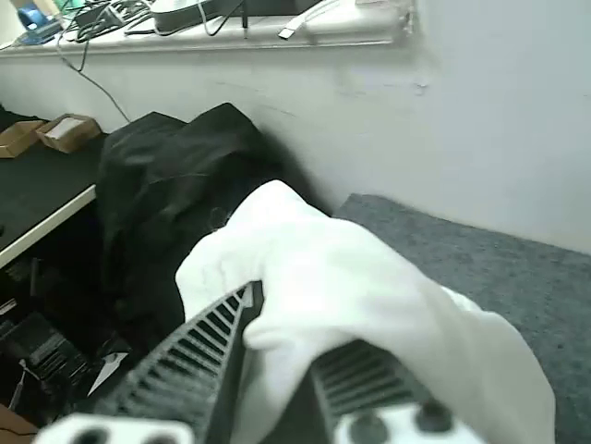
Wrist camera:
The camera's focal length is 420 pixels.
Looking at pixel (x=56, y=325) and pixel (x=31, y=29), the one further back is pixel (x=56, y=325).
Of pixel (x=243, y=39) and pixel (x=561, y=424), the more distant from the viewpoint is pixel (x=243, y=39).
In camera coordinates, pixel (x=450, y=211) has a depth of 23 inches.
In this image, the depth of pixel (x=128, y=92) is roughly 41 inches.
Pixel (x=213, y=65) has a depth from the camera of 29 inches.
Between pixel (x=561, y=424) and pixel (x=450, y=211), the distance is 11 inches.
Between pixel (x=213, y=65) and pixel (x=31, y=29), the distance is 33 inches.
